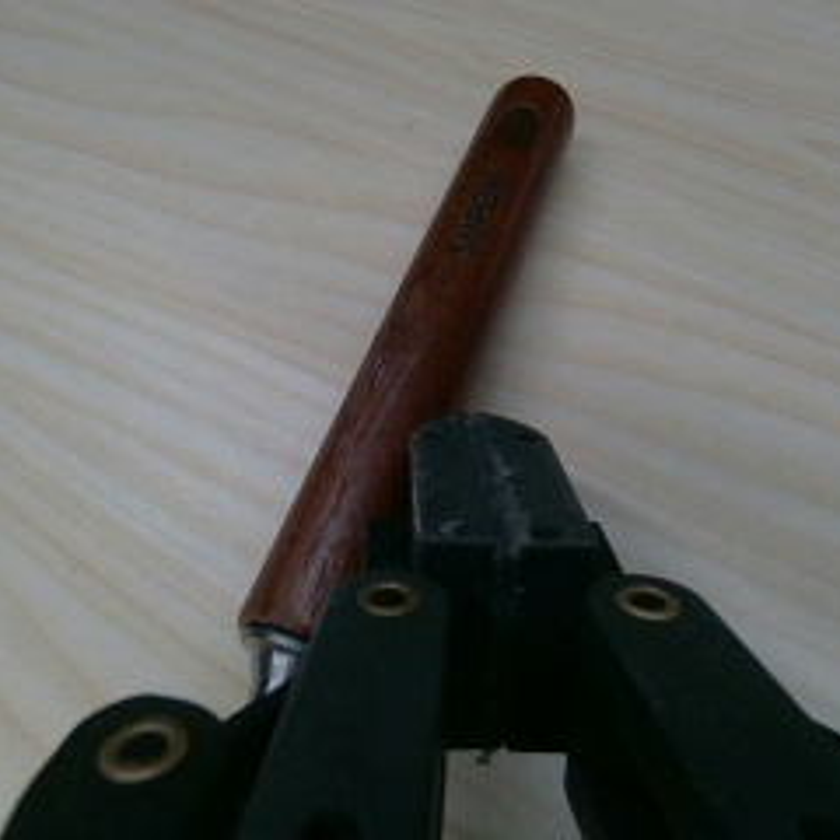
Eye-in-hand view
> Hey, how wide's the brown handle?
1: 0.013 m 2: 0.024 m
1
